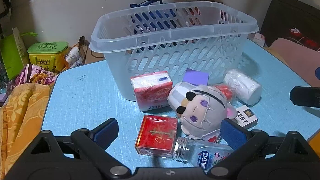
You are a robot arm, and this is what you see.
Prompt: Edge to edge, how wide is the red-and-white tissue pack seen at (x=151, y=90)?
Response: 2.1 inches

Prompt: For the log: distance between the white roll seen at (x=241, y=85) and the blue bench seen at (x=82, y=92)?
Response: 12.3 inches

